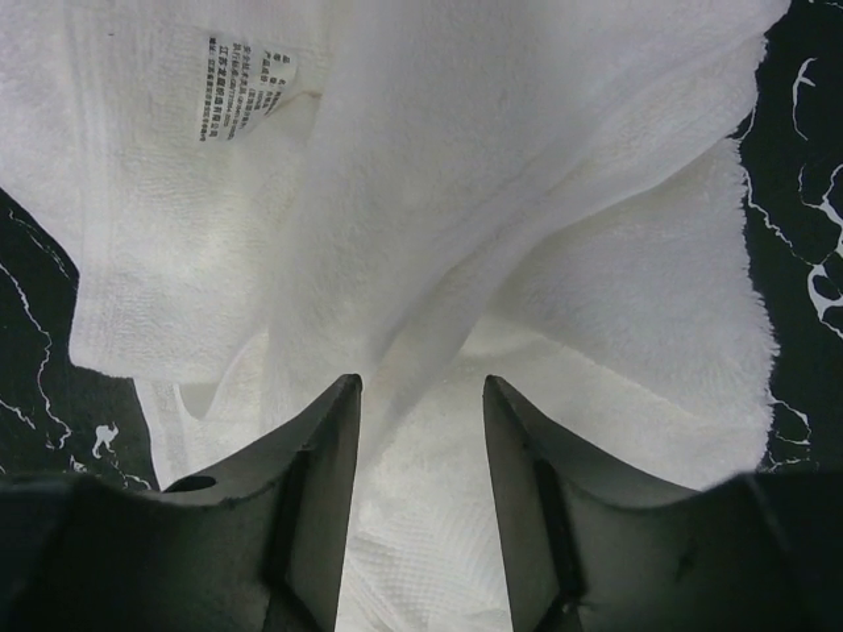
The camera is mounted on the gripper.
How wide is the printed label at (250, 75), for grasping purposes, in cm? 2.0 cm wide.
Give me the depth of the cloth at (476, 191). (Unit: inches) I'd say 5.7 in.
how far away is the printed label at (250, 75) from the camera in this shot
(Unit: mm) 141 mm from the camera.
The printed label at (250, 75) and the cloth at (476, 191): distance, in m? 0.070 m
